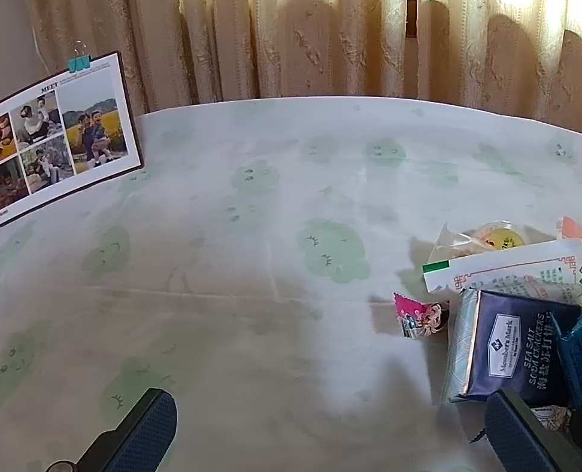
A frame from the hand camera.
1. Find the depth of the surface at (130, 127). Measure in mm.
383
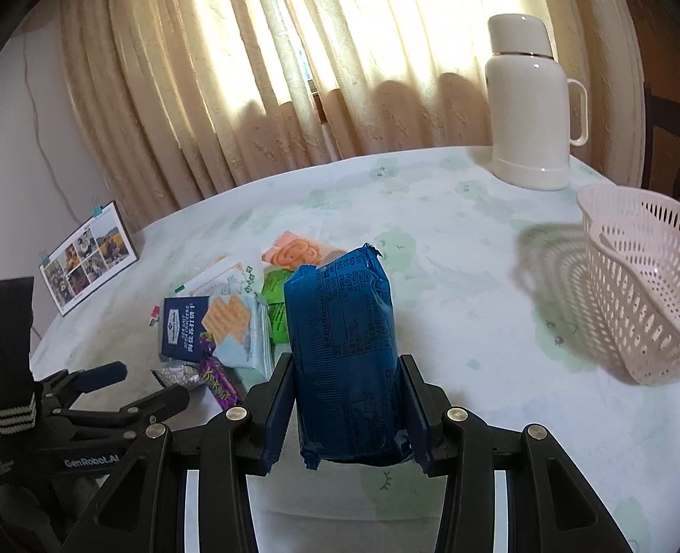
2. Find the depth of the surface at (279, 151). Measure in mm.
846
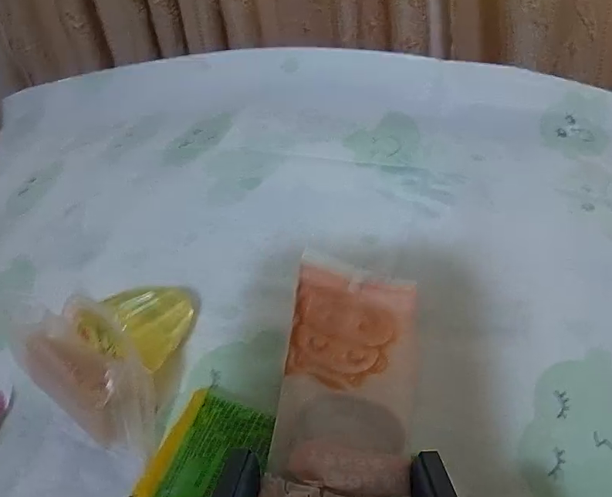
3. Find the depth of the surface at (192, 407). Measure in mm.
152
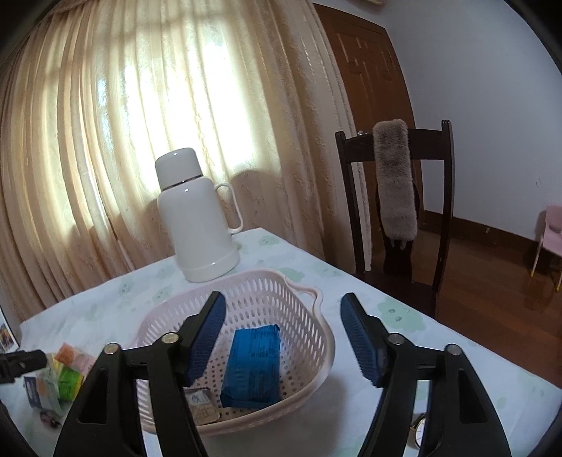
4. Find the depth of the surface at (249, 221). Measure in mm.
1033
